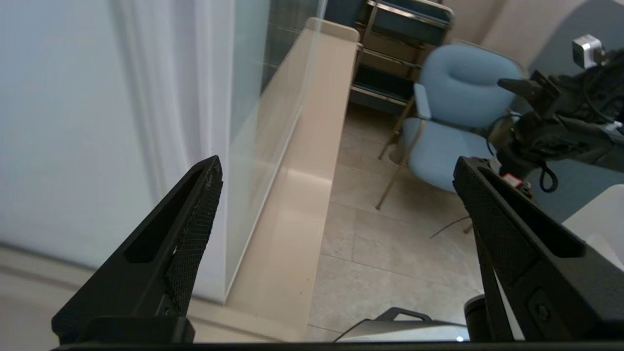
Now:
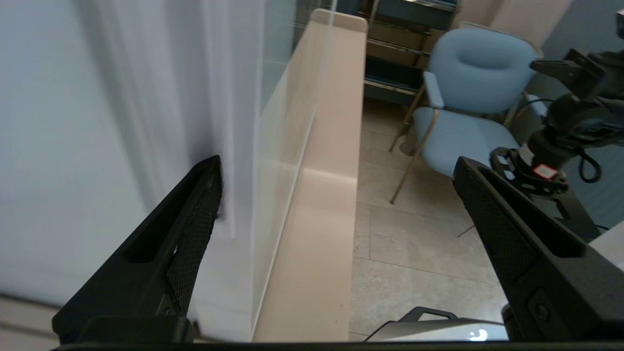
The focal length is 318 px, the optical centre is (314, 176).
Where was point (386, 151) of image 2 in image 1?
[376, 159]
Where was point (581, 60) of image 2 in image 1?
[542, 81]
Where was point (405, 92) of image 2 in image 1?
[398, 102]
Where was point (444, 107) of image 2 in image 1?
[432, 119]
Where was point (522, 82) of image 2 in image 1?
[507, 99]
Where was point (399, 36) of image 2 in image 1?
[393, 48]
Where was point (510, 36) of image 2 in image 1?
[497, 56]
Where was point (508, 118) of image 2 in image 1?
[493, 133]
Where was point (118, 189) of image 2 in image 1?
[127, 157]
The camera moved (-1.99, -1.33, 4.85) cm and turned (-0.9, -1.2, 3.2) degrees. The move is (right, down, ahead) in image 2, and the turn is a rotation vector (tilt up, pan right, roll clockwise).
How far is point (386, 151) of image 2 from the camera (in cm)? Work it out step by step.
Match in image 1: (376, 159)
Lens distortion: small
Corrected for the turn = (376, 159) rotated by (0.9, 1.2, -3.2) degrees = (382, 150)
Shift in x = 382 - 386 = -4 px, too small to triangulate
Depth by eye ~ 204.6 cm
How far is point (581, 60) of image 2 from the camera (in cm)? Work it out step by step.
Match in image 1: (542, 81)
Lens distortion: small
Corrected for the turn = (542, 81) rotated by (0.9, 1.2, -3.2) degrees = (548, 61)
Shift in x = 548 - 581 = -33 px
Pixels from centre = 548 - 314 = 234 px
Depth = (focal length * move right - pixels from centre * move ahead) / shift = (318 * (-1.99) - 234 * 4.85) / (-33) = (-632.82 - 1134.9) / (-33) = -1767.72 / (-33) = 53.6 cm
